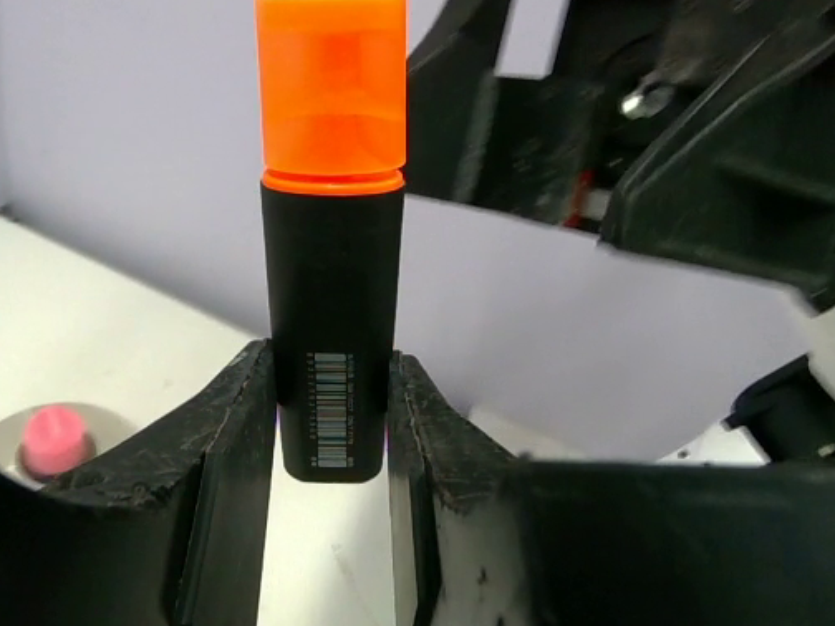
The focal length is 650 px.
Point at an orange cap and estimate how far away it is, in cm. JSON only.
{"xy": [332, 45], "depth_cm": 11.1}
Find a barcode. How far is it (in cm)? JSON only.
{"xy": [338, 365], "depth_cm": 13.7}
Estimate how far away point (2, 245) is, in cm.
83.8
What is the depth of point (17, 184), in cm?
89.5
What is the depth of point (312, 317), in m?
0.13
